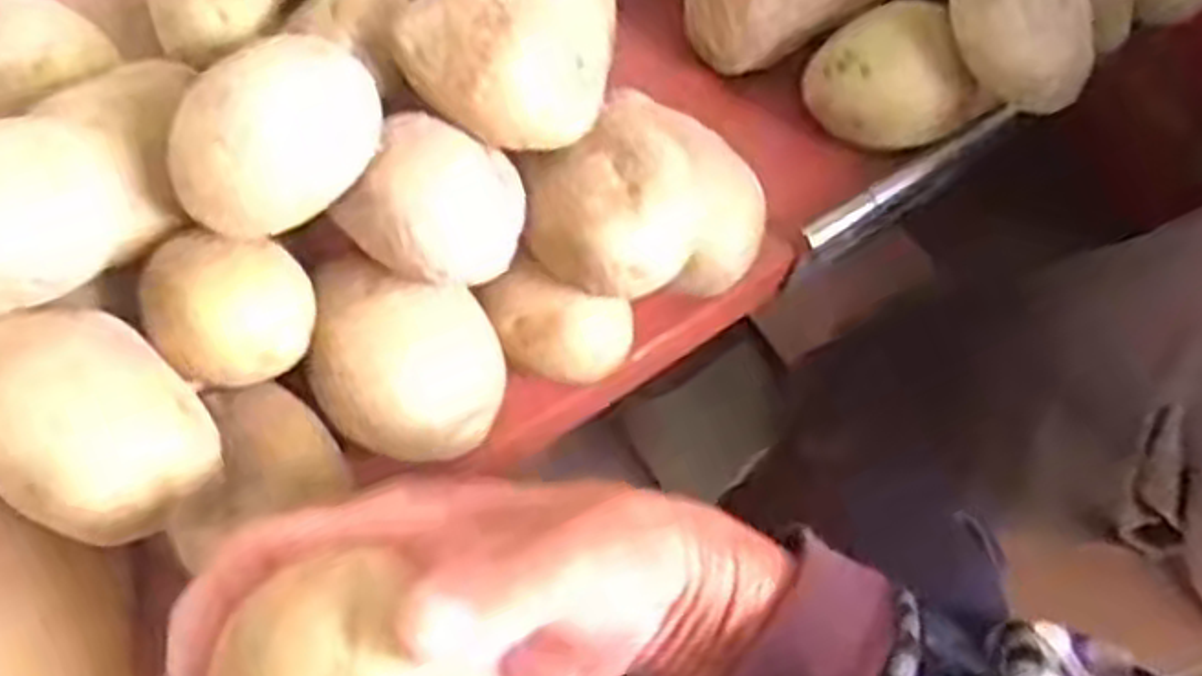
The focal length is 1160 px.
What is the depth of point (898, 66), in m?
0.397
